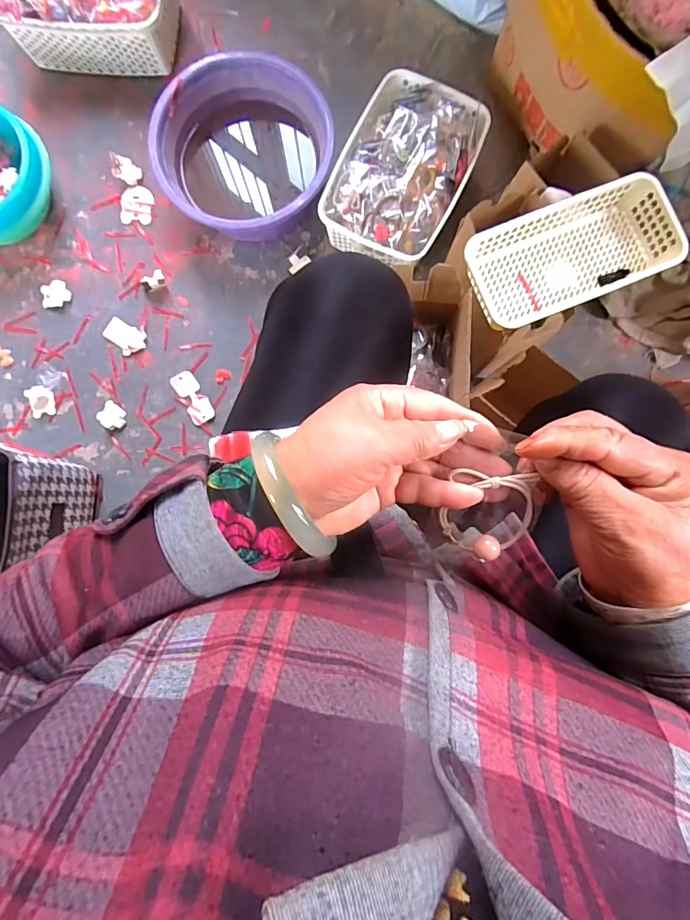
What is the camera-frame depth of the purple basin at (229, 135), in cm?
75.5
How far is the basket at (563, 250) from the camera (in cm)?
58.8
